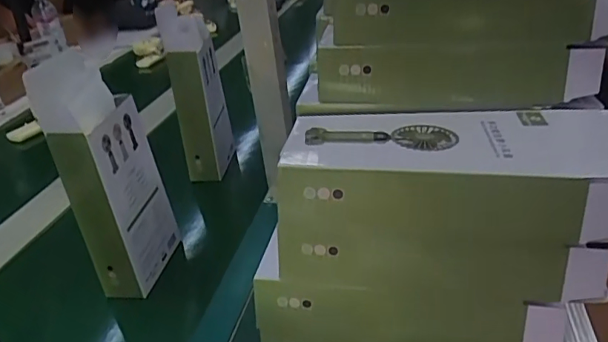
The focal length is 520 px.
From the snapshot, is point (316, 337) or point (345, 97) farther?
point (345, 97)

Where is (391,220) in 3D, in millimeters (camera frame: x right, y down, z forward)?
(60, 34, 359)

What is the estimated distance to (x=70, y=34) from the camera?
2.054 meters

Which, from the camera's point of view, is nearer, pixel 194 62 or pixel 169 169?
pixel 194 62

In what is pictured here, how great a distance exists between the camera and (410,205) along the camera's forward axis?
34.8 cm

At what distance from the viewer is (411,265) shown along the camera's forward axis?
37.9 cm

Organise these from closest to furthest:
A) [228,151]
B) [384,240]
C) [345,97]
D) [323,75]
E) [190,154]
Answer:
[384,240] → [323,75] → [345,97] → [190,154] → [228,151]

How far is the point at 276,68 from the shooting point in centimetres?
64.1

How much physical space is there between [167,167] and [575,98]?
0.552 meters

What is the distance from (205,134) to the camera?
29.91 inches

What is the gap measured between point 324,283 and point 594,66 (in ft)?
0.878

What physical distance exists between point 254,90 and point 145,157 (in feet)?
0.527

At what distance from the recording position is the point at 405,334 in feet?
1.352

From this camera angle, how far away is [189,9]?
2.004m

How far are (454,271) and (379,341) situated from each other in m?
0.092

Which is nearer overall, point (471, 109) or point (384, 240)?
point (384, 240)

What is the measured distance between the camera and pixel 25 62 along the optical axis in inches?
52.56

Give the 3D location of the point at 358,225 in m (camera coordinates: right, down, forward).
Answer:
(0.038, 0.038, 0.367)

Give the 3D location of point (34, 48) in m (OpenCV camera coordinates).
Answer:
(-0.713, -0.325, 1.385)

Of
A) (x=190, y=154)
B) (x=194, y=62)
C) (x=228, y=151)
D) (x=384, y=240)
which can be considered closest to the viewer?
(x=384, y=240)

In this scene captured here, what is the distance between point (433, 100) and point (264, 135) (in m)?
0.243

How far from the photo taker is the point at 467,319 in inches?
15.64

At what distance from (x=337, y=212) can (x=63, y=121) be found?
0.918ft
